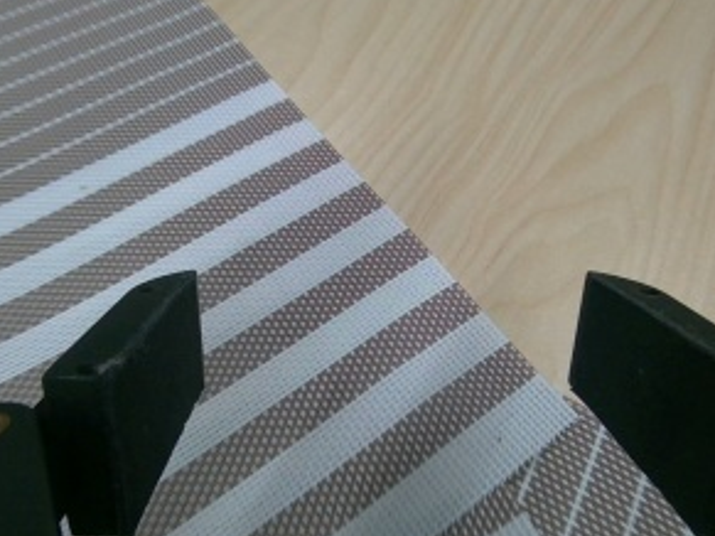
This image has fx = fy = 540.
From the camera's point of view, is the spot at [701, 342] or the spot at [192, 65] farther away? The spot at [192, 65], it's more distant.
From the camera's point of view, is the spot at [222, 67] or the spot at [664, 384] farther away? The spot at [222, 67], it's more distant.
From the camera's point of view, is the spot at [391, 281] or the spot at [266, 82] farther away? The spot at [266, 82], it's more distant.
